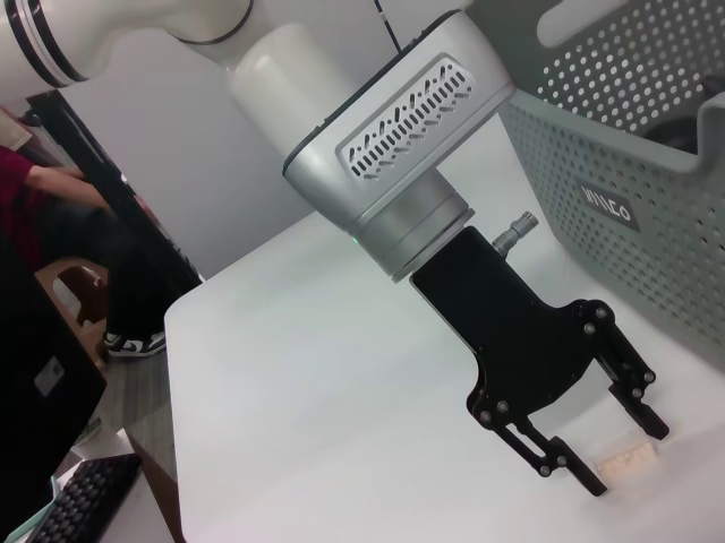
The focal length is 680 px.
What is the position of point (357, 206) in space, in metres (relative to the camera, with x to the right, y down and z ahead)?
(-0.005, -0.031, 0.306)

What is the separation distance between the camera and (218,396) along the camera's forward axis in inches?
24.71

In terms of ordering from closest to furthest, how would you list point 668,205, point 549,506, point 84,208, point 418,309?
point 668,205
point 549,506
point 418,309
point 84,208

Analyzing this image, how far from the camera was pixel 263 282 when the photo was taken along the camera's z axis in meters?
0.758

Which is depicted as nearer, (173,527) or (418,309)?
(418,309)

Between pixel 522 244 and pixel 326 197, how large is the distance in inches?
11.97

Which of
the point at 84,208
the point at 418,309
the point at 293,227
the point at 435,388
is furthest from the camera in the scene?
the point at 84,208

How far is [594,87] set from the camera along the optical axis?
21.13 inches

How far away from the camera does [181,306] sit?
81.4cm

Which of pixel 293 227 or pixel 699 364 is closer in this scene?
pixel 699 364

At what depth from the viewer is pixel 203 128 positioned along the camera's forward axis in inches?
34.26

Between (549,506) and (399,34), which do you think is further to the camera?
(399,34)

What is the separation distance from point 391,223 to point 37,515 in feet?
2.944

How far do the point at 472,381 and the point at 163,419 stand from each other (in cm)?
183.0

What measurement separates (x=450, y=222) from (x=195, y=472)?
347 millimetres

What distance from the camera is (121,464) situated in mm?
979

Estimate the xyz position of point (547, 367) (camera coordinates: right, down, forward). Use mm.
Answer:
(85, 43, 329)

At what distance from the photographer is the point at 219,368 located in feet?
2.176

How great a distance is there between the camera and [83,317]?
8.824ft

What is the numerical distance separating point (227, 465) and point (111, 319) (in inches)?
84.40

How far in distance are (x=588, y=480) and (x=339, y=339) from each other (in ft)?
0.922

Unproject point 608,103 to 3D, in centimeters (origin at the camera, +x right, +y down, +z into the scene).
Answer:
(18.9, -13.7, 54.5)

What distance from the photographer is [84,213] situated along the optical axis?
2.331 metres
